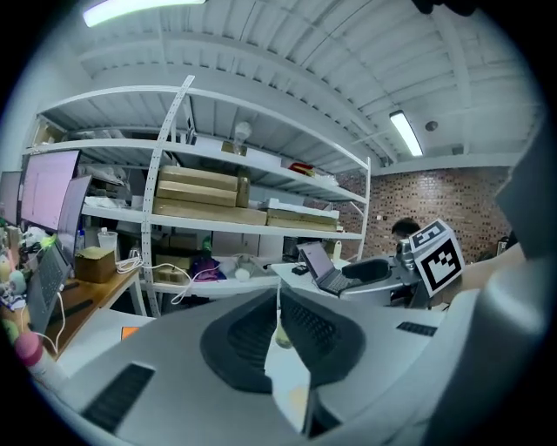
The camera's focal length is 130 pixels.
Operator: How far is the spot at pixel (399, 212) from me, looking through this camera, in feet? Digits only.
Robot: 9.3
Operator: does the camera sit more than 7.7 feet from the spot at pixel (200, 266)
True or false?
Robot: False
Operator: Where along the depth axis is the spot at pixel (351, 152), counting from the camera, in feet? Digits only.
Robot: 9.1
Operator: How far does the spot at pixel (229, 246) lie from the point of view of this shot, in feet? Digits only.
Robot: 9.3
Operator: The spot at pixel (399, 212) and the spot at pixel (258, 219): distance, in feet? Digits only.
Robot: 12.7
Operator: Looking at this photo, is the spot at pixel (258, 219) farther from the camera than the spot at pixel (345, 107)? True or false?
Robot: False
